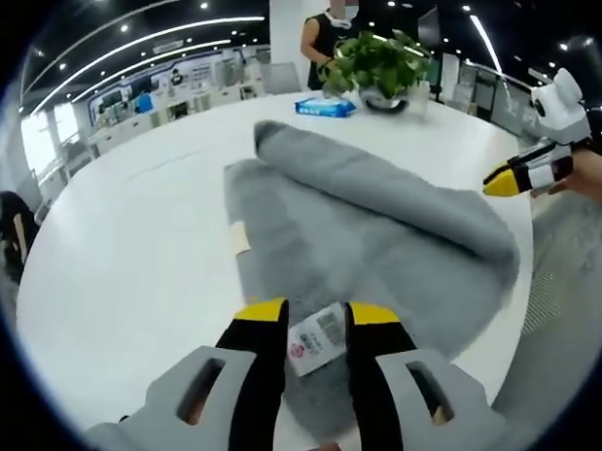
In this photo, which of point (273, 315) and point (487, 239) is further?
point (487, 239)

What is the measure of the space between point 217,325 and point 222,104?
8.824ft

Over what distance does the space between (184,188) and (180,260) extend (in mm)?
143

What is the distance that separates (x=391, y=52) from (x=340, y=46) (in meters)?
0.19

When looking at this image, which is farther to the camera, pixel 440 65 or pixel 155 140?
pixel 440 65

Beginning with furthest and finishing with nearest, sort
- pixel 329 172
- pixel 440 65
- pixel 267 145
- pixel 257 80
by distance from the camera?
pixel 257 80
pixel 440 65
pixel 267 145
pixel 329 172

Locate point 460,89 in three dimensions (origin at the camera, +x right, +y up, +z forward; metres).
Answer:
(4.524, 3.841, 3.552)

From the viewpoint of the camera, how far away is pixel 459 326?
10.4cm

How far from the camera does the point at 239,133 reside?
1.446 ft

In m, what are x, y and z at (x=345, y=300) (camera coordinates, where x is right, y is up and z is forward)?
(0.031, -0.054, 0.137)

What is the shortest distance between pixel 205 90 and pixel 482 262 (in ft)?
10.45

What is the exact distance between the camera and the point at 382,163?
0.21 metres

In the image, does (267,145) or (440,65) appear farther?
(440,65)

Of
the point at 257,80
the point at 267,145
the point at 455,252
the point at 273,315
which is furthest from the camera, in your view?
the point at 257,80

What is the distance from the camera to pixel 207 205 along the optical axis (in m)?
0.23

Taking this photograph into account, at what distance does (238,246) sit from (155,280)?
92 mm

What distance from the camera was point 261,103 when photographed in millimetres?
777

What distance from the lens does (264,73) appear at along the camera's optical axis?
70.36 inches

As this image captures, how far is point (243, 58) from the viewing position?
163.80 inches

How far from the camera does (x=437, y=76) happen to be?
3.784 ft

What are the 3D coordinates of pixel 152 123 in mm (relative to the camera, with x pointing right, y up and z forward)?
(-1819, 1181, 1770)

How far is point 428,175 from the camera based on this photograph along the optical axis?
0.27 meters

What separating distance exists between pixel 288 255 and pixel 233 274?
0.05 meters
